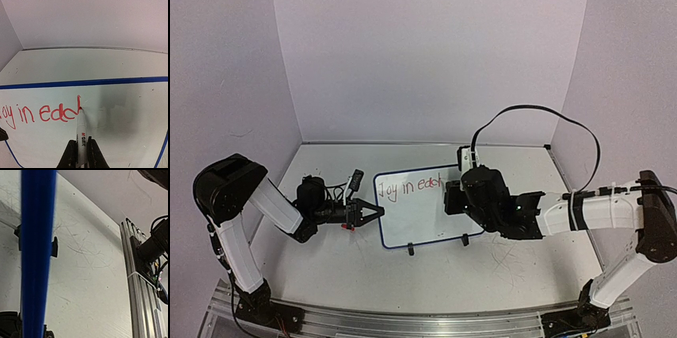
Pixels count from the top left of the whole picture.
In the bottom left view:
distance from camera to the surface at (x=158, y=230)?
Depth: 23.3 in.

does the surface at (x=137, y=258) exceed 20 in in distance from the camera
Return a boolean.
true

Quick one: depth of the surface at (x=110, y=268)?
Maybe 19.7 in.

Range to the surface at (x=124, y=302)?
Looks like 17.7 in.

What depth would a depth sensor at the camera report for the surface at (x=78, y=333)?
It's about 11.7 in away.

